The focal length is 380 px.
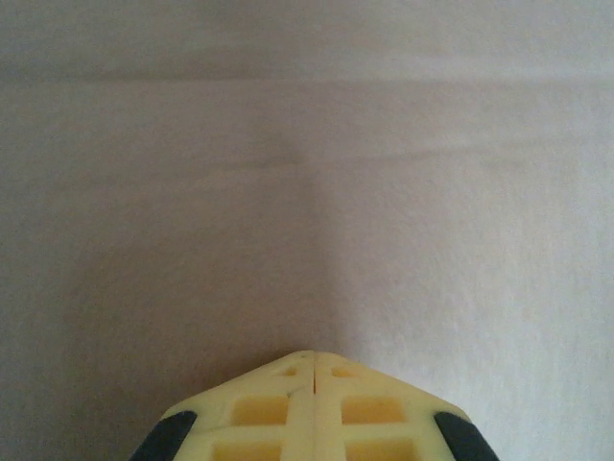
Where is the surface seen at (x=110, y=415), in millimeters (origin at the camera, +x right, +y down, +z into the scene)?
(-40, 37, 77)

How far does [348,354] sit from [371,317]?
12mm

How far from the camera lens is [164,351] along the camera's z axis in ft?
0.264

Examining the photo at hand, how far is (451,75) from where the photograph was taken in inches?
4.30

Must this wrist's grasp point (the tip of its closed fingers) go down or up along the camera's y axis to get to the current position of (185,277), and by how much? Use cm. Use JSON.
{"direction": "up", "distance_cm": 2.5}

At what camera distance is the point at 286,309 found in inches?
3.64

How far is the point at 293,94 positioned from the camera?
0.088 m

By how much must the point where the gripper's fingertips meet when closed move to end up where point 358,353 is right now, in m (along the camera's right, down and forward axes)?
(0.013, -0.001, 0.010)

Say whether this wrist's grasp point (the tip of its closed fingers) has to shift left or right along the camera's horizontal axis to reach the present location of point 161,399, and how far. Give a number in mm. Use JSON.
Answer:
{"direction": "left", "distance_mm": 32}

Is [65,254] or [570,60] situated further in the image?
[570,60]

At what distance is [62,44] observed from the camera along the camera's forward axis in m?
0.068

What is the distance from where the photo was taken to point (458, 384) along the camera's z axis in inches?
4.82

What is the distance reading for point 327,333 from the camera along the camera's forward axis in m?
0.098

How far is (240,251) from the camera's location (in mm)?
86

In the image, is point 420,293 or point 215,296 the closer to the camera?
point 215,296

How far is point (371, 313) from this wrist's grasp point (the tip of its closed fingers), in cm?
2.3

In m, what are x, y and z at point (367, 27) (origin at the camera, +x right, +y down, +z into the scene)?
(0.016, -0.052, 0.095)

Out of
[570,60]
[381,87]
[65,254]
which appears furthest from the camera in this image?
[570,60]

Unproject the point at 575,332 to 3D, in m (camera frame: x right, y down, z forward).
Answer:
(0.108, 0.040, 0.151)

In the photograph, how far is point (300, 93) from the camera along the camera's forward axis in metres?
0.089

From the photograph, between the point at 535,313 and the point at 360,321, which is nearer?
the point at 360,321

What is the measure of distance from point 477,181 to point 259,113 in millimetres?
73

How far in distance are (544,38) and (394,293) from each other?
10.0 cm

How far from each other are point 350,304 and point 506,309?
0.212 feet

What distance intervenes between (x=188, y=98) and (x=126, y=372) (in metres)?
0.058

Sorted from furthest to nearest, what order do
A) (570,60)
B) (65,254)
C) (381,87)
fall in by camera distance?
(570,60) > (381,87) > (65,254)

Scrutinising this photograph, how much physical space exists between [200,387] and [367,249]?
5.3 cm
